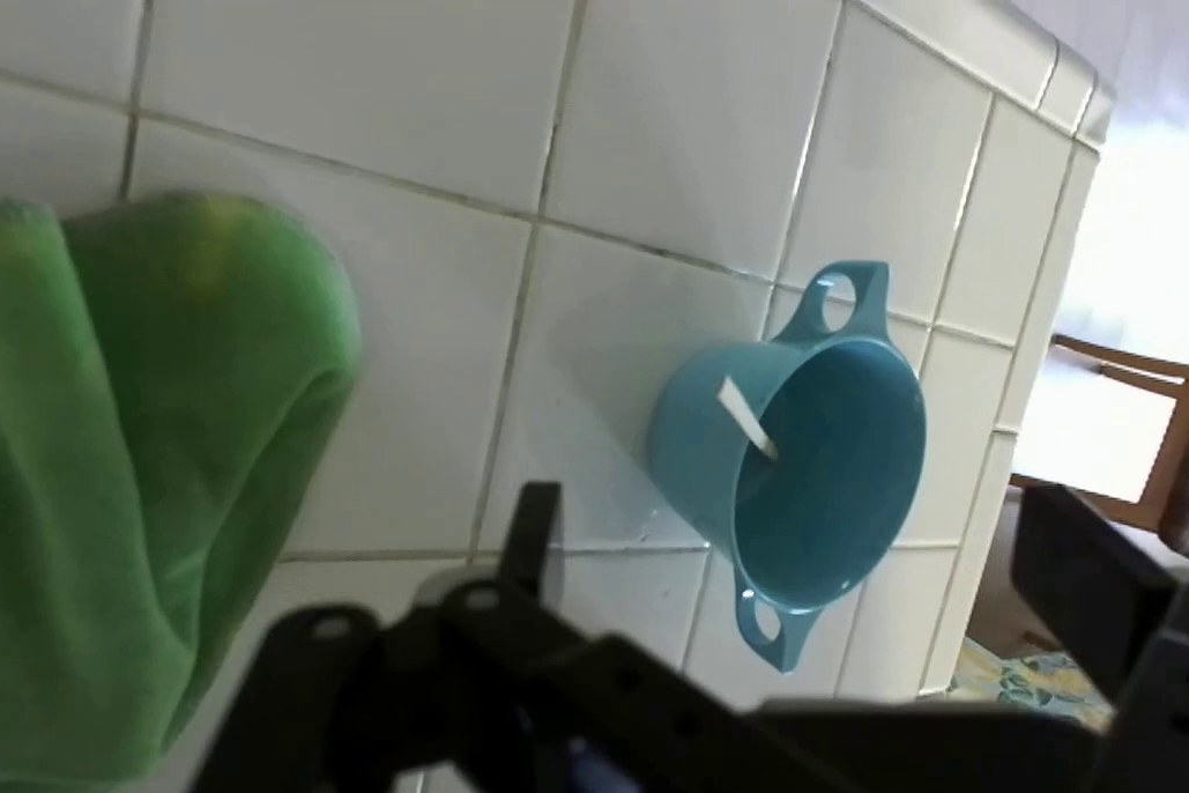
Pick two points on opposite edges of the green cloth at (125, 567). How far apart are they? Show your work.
Real size ~ 13.4 cm
Edge pixels: (125, 206), (125, 780)
Size in pixels = 780 - 206 = 574 px
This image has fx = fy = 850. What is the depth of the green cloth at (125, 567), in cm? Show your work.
Depth = focal length * real size / size in pixels = 850 * 13.4 / 574 = 19.8 cm
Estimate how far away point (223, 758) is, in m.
0.086
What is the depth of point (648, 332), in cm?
30.4
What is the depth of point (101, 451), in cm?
18.2
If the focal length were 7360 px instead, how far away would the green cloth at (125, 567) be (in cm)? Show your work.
Depth = focal length * real size / size in pixels = 7360 * 13.4 / 574 = 171.8 cm
